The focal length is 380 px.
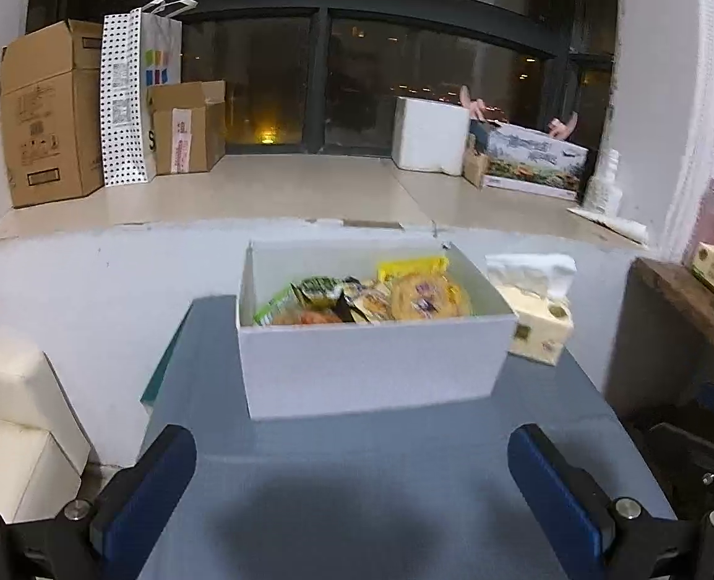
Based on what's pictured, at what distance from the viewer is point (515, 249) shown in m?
0.614

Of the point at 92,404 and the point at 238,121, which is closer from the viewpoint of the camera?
the point at 92,404

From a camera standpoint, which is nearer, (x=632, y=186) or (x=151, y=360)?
(x=151, y=360)

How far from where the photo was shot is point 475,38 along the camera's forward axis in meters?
0.897

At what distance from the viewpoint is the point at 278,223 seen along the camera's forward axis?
1.793ft

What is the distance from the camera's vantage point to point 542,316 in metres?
0.473

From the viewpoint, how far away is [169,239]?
0.532 metres

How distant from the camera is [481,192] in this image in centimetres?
80.4

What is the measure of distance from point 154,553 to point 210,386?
0.214 meters

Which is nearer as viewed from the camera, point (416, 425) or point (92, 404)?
point (416, 425)

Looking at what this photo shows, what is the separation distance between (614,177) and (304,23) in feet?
2.936

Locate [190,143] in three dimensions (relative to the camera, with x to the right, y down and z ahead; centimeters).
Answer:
(-36.9, -33.4, 75.0)

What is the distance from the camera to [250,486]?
0.309 metres

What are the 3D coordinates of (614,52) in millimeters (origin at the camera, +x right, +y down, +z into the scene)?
(716, -684, 730)

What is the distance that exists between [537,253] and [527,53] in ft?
2.537

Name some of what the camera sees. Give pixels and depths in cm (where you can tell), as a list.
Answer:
- round yellow pack [426,296]: 41.8 cm
- tissue pack [539,312]: 47.6 cm
- white open box [374,364]: 36.8 cm
- wooden shelf [701,315]
- blue-grey table [361,537]: 27.6 cm

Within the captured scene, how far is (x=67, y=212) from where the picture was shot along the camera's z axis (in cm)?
56.9

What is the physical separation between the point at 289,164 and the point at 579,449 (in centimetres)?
82.3
